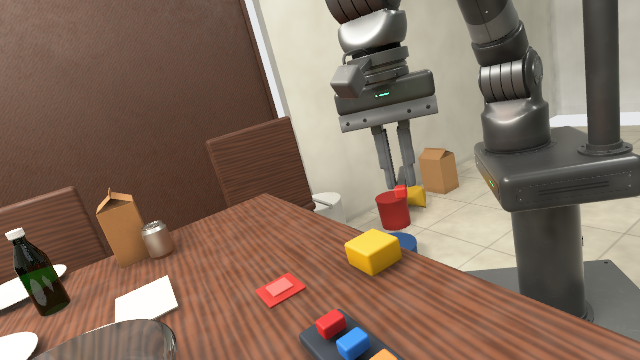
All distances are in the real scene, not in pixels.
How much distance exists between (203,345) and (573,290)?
936 millimetres

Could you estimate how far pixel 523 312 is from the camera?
473 millimetres

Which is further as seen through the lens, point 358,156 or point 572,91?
point 572,91

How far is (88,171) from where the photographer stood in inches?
71.03

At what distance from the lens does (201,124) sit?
2.062 m

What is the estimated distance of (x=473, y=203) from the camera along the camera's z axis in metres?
2.484

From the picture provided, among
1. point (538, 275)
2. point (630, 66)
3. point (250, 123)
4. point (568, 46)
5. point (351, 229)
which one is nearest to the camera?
point (351, 229)

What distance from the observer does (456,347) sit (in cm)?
44.7

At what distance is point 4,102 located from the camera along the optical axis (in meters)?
1.609

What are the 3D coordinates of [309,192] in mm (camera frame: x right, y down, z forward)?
(-57, 68, 1857)

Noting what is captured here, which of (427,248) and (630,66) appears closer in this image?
(427,248)

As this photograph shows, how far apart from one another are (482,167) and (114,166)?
5.946 feet

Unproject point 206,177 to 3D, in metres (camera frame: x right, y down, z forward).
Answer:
(-0.698, -0.015, 2.112)

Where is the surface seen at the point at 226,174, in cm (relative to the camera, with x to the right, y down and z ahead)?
(-44.1, -2.6, 161.9)

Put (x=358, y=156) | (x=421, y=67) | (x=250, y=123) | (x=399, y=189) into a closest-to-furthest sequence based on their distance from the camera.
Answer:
1. (x=399, y=189)
2. (x=250, y=123)
3. (x=358, y=156)
4. (x=421, y=67)

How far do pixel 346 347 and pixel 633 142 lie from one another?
3477mm

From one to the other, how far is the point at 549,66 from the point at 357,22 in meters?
4.540

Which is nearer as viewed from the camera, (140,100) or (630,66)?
(140,100)

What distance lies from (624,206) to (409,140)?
89.15 inches

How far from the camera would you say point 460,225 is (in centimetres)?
223.4

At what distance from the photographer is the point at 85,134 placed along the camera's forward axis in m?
1.779

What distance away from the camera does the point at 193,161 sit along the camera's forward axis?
6.767 ft

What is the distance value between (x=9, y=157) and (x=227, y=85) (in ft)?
3.714
